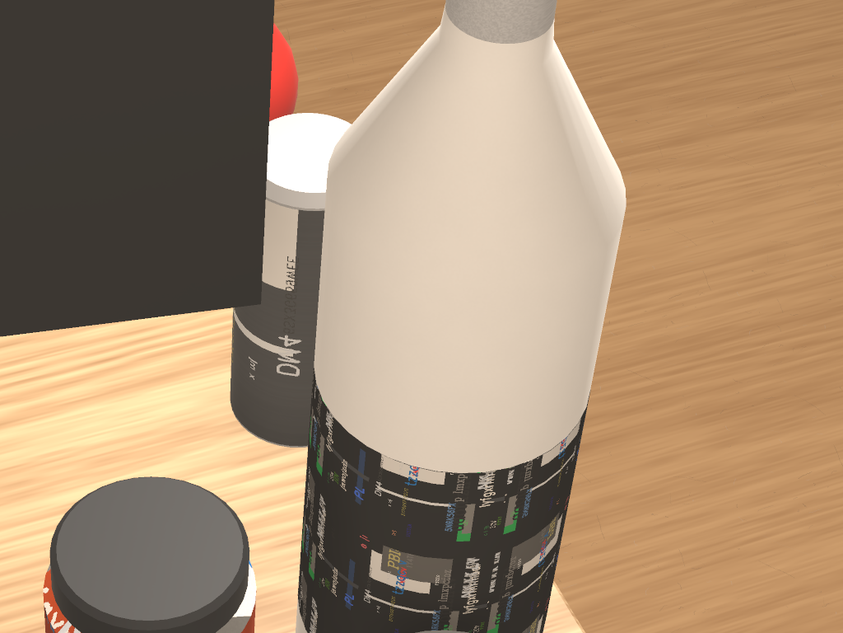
If you measured from the camera, would the point at 47,561 or the point at 202,512 be closer?
point at 202,512

How far is the point at 47,561 to the point at 443,182? Measure in millimeters.
294

What's the z-distance of the point at 70,313 from the camera? Measure in millimeters.
767

How far off is the point at 601,438 from the point at 289,0? Measure in millimeters.
604

Guess how far the point at 443,182 is from the lens. Measure in millimeters.
613

Report the point-to-point distance between the point at 202,512 and the point at 70,313. Measure in millimeters.
116

How far does the point at 79,582 lie from the point of view of this shot? Measure in millimeters.
661

Camera distance of the point at 601,438? Measure in millimeters.
1729

